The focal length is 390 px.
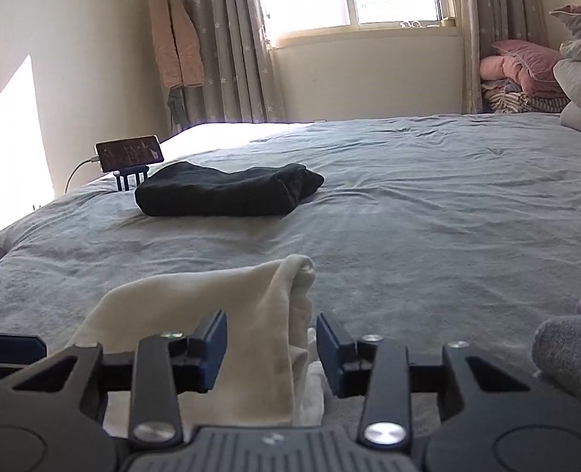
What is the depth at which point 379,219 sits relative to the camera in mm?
500

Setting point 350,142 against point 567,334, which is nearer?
point 567,334

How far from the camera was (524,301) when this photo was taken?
29.1cm

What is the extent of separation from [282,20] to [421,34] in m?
0.93

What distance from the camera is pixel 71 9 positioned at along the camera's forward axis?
5.015 feet

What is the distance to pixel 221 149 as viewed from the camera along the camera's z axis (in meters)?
1.18

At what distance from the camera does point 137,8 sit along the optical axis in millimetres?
2160

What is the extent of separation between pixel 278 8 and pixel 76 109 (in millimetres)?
1497

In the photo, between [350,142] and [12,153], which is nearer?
[350,142]

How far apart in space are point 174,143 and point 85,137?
77.3 cm

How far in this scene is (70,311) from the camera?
36.1 centimetres

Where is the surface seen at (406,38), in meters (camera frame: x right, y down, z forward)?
(0.761, -1.258, 2.223)

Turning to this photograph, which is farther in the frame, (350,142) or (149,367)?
(350,142)

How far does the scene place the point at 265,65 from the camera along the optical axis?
7.563 feet

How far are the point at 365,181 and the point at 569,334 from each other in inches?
21.28

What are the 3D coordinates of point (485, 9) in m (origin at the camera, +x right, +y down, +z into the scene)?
(1.244, -1.398, 1.942)

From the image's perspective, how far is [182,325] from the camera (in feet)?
0.65
